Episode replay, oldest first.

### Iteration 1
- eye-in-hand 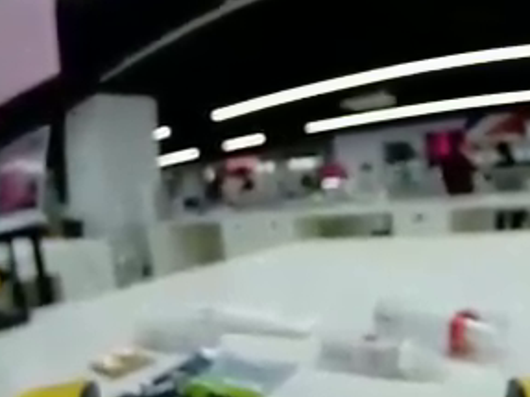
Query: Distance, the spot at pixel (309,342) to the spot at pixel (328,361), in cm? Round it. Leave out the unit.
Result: 8
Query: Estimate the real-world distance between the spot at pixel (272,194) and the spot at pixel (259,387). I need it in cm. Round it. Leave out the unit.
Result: 449
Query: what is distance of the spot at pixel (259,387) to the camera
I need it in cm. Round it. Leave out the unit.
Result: 34

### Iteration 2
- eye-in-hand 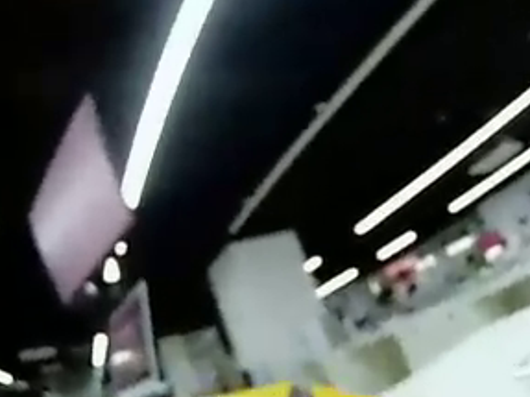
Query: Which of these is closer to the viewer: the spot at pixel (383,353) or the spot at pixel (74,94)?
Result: spot at pixel (74,94)
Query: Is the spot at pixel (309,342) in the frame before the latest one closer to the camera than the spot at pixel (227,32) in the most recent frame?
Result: Yes
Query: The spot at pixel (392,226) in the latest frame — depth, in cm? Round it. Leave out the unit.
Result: 506
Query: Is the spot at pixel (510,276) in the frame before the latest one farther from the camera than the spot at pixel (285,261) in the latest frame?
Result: No
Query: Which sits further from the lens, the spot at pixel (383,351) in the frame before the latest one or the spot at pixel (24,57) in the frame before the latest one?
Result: spot at pixel (24,57) in the frame before the latest one
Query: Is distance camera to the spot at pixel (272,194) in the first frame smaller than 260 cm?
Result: No
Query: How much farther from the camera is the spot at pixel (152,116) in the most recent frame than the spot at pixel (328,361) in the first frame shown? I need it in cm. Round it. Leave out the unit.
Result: 206
